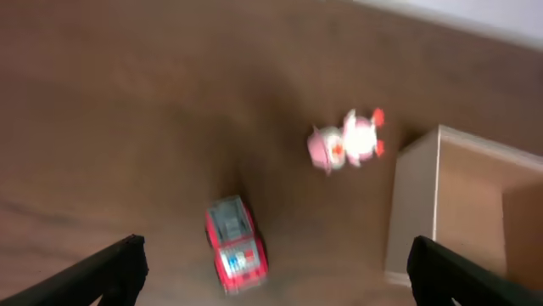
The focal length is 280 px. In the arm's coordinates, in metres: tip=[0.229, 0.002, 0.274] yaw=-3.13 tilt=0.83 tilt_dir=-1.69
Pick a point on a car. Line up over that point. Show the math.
Car: at (234, 239)
Where the gripper would land: (243, 257)
Error right in the picture ≈ -0.011 m
Error up in the picture ≈ 0.018 m
Picture right, in the arm's axes = (cos(yaw), sin(yaw)) = (cos(-3.13), sin(-3.13)) = (-1.000, -0.012)
Picture up, in the arm's axes = (-sin(yaw), cos(yaw)) = (0.012, -1.000)
Move = error right · picture right + error up · picture up = -0.011 · (-1.000, -0.012) + 0.018 · (0.012, -1.000) = (0.011, -0.018) m
New position = tip + move = (0.229, 0.002) + (0.011, -0.018) = (0.240, -0.016) m
Length of the move = √(0.011² + (-0.018)²) = 0.021 m
Lined up already (within 0.02 m)? 0.021 ≥ 0.02, so no
